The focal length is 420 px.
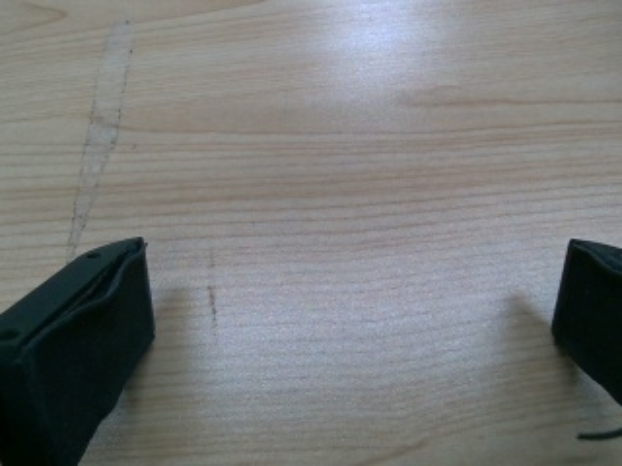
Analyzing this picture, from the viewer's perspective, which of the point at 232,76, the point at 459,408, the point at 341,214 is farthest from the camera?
the point at 232,76

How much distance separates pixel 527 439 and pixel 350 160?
0.080 metres

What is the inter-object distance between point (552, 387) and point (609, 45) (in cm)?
11.9

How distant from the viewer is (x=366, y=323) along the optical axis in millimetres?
100

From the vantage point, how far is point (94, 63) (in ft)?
0.458

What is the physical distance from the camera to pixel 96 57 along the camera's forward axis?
141 millimetres

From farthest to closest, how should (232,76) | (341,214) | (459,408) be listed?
(232,76) → (341,214) → (459,408)

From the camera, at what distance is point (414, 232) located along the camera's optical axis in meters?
0.110

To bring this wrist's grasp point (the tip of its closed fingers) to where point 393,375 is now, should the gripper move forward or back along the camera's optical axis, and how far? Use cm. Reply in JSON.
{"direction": "back", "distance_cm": 1.9}

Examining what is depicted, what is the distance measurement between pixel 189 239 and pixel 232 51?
0.070 m

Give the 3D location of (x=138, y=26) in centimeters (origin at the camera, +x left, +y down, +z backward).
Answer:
(6.0, -7.3, -14.7)

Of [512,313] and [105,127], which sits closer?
[512,313]

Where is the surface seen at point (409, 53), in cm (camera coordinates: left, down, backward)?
(-3.3, -6.0, -14.0)

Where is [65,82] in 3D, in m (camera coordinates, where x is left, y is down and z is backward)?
(0.079, -0.049, -0.136)

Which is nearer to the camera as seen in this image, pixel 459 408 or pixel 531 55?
pixel 459 408

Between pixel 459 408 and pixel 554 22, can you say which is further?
pixel 554 22

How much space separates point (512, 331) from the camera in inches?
3.89

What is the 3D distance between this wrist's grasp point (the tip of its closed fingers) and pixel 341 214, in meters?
0.013

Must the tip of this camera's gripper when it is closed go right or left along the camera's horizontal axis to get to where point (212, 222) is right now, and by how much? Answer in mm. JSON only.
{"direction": "left", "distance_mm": 37}

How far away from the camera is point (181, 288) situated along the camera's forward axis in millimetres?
105

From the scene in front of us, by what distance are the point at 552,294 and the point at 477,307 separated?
2.0 centimetres

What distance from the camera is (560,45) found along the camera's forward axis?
14.1 centimetres

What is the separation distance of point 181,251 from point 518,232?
8.8 centimetres

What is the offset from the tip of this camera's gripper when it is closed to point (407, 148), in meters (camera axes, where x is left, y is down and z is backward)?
(-0.017, -0.032, -0.009)

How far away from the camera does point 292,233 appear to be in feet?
0.364

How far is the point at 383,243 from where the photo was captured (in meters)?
0.109

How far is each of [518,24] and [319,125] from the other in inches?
3.27
